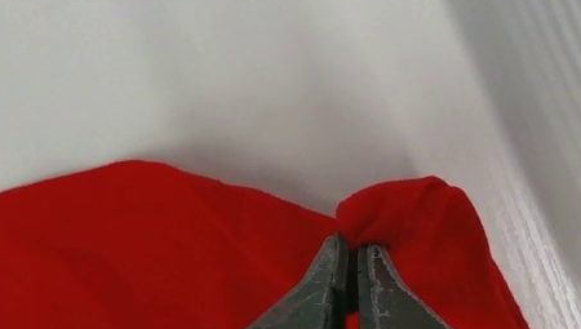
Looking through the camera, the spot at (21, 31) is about 23.8cm away.
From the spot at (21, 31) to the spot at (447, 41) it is 16.7cm.
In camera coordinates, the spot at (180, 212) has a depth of 21.2cm.
